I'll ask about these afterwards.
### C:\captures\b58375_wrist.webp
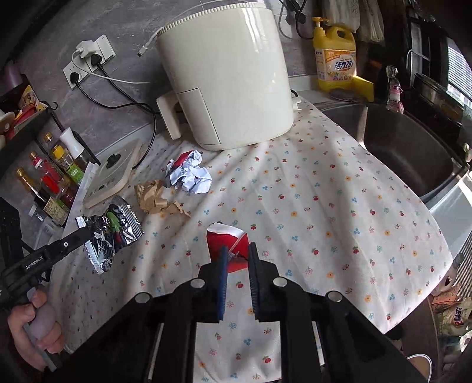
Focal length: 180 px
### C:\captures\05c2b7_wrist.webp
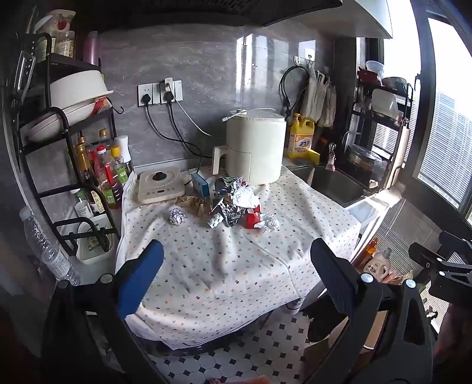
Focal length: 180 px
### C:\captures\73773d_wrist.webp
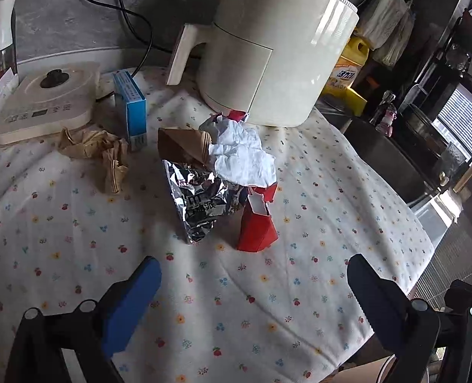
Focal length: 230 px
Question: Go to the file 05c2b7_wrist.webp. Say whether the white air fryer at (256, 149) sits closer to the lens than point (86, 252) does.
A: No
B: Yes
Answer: A

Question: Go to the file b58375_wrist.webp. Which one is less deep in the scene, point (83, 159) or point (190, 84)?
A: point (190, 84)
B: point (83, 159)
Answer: A

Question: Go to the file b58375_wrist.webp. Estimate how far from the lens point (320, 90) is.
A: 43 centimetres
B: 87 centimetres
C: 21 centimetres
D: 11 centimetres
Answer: A

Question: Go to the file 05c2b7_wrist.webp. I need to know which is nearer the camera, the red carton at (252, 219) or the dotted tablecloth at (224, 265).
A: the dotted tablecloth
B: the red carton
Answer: A

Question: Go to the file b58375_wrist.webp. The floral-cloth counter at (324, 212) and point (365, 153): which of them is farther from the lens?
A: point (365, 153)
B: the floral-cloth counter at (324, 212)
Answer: A

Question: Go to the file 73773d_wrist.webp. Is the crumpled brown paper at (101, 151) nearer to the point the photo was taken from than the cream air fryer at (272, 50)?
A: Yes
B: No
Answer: A

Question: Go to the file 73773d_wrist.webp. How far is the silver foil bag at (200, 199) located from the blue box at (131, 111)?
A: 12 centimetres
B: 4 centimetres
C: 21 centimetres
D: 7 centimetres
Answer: A

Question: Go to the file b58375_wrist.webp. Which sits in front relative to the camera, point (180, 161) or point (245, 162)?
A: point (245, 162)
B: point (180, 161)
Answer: B

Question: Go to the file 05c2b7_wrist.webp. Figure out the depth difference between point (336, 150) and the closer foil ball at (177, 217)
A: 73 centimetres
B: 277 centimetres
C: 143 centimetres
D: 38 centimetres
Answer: D

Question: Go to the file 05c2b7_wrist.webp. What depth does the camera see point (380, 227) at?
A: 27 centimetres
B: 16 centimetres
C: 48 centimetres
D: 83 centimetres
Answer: D

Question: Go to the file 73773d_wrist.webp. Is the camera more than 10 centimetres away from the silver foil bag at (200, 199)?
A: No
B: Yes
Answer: B

